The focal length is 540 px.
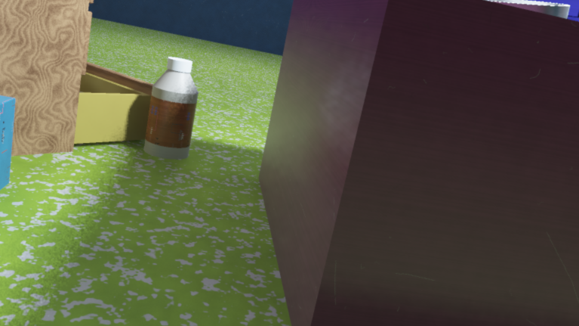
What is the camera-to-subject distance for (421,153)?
29.1cm

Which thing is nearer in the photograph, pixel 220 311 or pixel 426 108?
pixel 426 108

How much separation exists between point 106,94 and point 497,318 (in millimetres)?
513

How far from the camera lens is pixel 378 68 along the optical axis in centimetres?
27.6

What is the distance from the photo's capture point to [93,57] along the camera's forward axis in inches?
58.57

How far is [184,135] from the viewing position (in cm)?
68.4

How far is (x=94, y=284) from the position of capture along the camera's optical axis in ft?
1.176

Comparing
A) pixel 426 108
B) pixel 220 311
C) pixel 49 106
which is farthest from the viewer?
pixel 49 106

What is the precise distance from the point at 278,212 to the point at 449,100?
23.7cm

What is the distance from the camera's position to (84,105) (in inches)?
25.02

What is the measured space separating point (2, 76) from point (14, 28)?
0.049 metres

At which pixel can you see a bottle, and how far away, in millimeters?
(172, 112), 666 millimeters

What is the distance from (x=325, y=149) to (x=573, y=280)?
0.167 meters

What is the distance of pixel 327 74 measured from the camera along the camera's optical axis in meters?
0.379

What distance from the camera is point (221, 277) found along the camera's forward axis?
0.404 m

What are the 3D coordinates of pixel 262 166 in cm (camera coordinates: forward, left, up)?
(66.3, 3.3, -0.4)

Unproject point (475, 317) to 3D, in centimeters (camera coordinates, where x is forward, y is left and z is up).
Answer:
(32.3, -11.0, -9.2)
